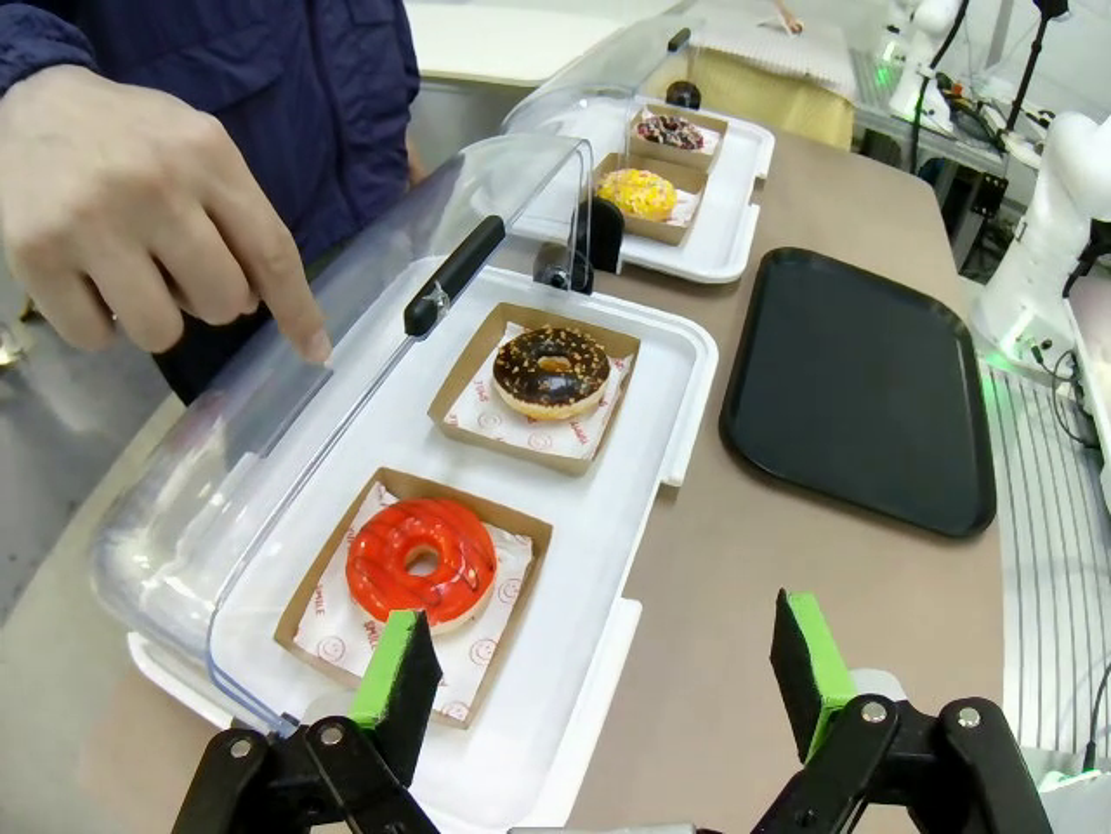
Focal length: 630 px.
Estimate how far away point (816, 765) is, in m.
0.076
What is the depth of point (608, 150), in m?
0.823
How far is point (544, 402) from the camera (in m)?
0.484
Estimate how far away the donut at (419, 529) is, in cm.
40.0
